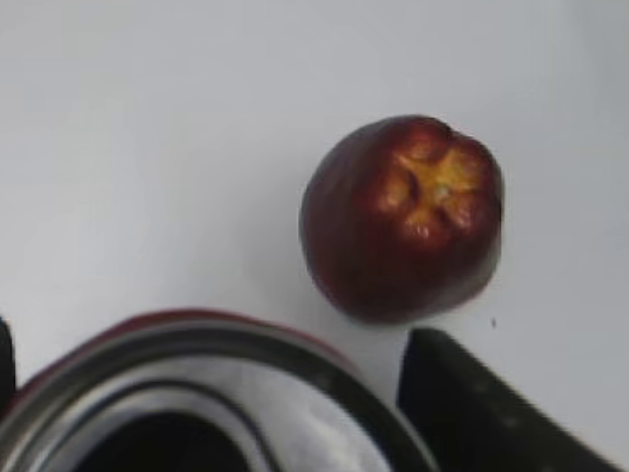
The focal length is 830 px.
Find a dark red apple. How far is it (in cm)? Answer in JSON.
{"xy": [401, 207], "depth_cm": 26.1}
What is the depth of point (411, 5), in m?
0.361
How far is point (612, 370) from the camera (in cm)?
32.9
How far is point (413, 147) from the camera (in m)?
0.266
